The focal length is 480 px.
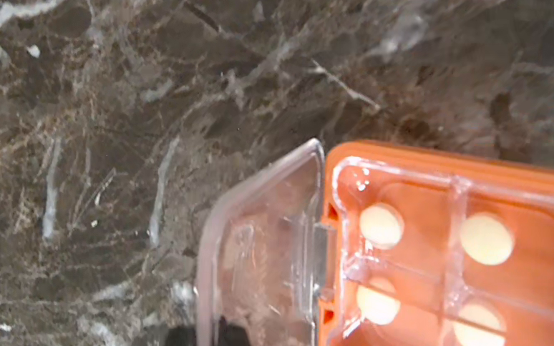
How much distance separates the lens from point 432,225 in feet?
0.446

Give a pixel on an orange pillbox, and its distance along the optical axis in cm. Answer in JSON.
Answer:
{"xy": [475, 307], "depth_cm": 13.6}

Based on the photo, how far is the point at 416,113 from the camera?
15.6 centimetres

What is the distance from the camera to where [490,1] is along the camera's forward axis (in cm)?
14.4

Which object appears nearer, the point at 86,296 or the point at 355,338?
the point at 355,338

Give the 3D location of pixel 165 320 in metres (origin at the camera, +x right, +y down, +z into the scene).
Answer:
(-0.045, 0.053, 0.196)

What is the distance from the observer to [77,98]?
18.6 centimetres

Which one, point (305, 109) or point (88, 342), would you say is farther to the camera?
point (88, 342)

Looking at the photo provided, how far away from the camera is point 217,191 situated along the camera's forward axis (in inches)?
7.04

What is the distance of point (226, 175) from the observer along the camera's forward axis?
176 millimetres

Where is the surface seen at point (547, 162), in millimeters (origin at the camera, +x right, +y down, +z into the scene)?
(75, -4, 151)

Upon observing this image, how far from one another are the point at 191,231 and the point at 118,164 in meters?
0.039

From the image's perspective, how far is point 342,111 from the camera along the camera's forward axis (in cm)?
16.2

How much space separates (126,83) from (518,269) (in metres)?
0.136

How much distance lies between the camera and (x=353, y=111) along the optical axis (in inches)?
6.32

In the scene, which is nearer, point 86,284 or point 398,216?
point 398,216

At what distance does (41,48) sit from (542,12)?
17.8 centimetres
